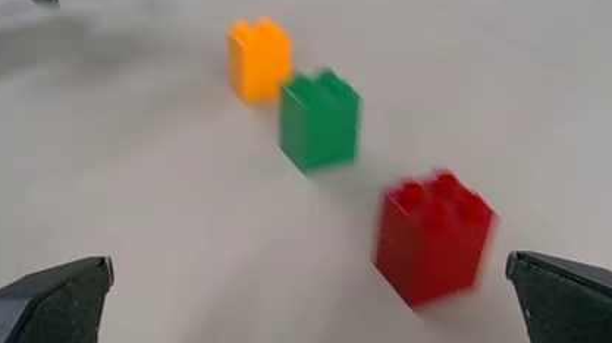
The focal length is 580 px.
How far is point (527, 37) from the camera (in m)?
0.452
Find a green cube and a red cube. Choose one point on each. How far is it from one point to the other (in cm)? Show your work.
Green cube: pixel (319, 110), depth ≈ 28.7 cm
Red cube: pixel (436, 223), depth ≈ 21.0 cm
Gap across the image ≈ 6.8 cm
Depth gap = 28.7 − 21.0 = 7.7 cm
Distance = √(gap across the image² + depth gap²) = √(6.8² + 7.7²) = 10.3 cm
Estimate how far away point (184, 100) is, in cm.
38.0
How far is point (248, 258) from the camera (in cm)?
25.4
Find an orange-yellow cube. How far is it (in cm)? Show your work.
Pixel: (257, 47)
Edge pixels: (259, 19), (259, 101)
Apparent span = 101 − 19 = 82 px
True span ≈ 5.2 cm
Depth = focal length × true span ÷ apparent span = 580 × 5.2 ÷ 82 = 36.8 cm
